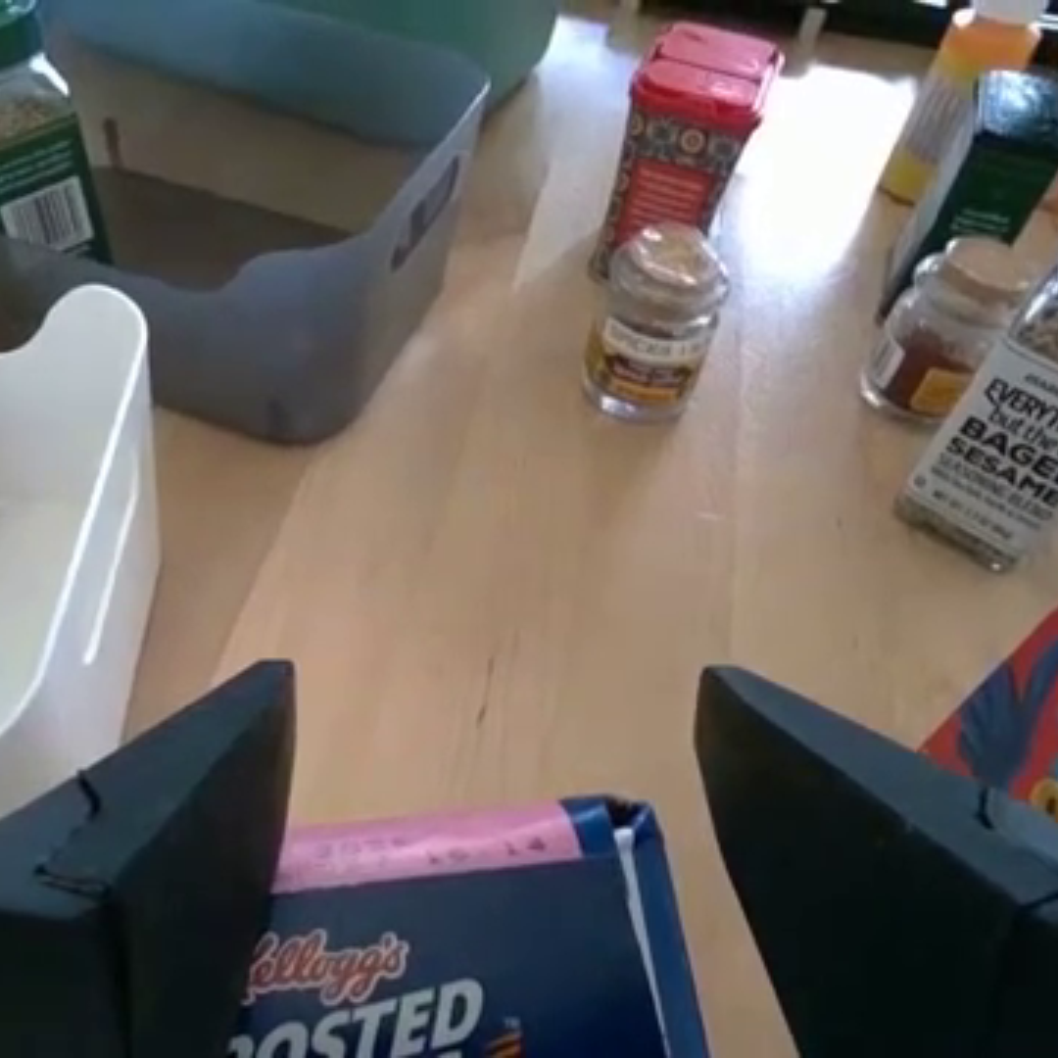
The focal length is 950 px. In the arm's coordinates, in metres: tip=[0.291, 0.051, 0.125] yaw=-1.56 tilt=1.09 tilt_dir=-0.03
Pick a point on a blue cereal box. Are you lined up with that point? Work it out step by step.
Blue cereal box: at (456, 941)
Going straight down, the gripper lands at: (407, 1035)
Error right in the image ≈ -0.004 m
Error up in the image ≈ -0.024 m (measured parallel to the ground, though from here the point appears above the landing spot)
Image right, in the arm's axes = (cos(yaw), sin(yaw)) = (cos(-1.56), sin(-1.56)) = (0.011, -1.000)
Image up, in the arm's axes = (-sin(yaw), cos(yaw)) = (1.000, 0.011)
Move = error right * image right + error up * image up = -0.004 * (0.011, -1.000) + (-0.024) * (1.000, 0.011) = (-0.024, 0.004) m
New position = tip + move = (0.291, 0.051) + (-0.024, 0.004) = (0.267, 0.055) m
Distance to move = sqrt((-0.024)^2 + 0.004^2) = 0.024 m
Lined up (within 0.02 m)? 0.024 >= 0.02, so no
